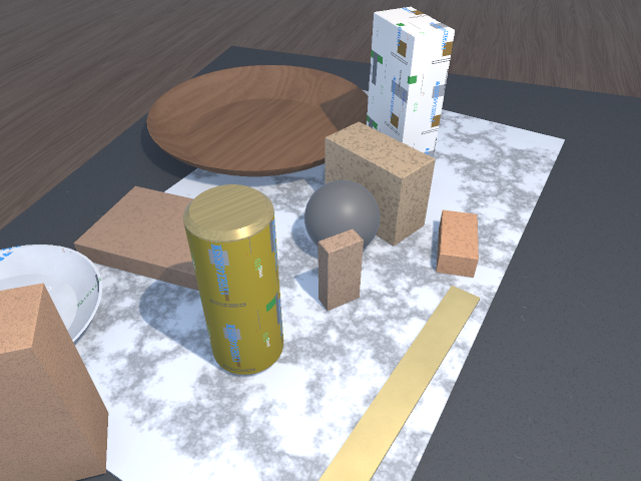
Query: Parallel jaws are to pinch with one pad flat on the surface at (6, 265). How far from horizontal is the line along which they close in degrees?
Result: 59°
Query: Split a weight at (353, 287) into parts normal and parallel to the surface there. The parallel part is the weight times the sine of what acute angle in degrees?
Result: 90°
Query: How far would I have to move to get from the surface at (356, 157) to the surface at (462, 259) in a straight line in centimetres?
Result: 13cm
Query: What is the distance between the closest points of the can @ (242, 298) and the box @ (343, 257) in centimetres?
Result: 4cm
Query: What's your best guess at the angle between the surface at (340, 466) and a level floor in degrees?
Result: 0°
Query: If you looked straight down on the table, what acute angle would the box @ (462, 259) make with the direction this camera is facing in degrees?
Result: 12°
